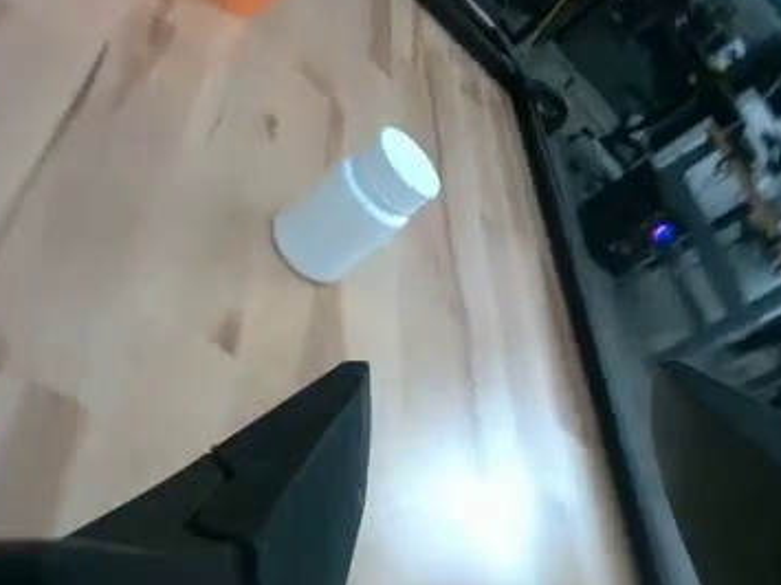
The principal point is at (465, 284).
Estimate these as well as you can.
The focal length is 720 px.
**Question:** What is the position of the bottle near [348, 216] expressed in the camera frame? Axes: x right, y down, z forward. Answer in centimetres.
**Answer:** (-4.6, -2.6, 30.4)

